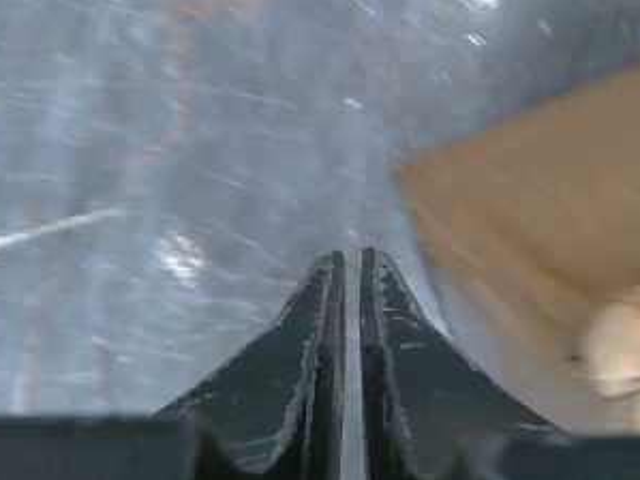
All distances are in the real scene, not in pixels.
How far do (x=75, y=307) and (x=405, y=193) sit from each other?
10.4cm

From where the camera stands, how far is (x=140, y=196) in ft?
0.823

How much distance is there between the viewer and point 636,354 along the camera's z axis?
0.405 feet

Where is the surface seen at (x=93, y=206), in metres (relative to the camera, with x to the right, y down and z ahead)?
(-0.067, -0.010, 0.250)

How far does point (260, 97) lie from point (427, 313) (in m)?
0.085

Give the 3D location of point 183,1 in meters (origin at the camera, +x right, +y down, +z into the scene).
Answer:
(-0.040, -0.069, 0.241)

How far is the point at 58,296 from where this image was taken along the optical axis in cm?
25.5

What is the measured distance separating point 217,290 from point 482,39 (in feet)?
0.362

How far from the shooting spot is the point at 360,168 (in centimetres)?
25.3

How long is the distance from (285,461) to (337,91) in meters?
0.190

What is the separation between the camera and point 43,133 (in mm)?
246

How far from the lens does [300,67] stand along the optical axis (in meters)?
0.247

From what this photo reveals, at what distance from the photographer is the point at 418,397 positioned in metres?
0.088

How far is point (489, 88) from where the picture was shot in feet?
0.826

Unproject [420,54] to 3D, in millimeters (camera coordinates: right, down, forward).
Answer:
(30, -56, 248)

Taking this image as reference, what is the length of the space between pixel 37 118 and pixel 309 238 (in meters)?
0.087

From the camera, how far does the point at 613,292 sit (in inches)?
4.89

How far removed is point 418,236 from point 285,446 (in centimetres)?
18.8
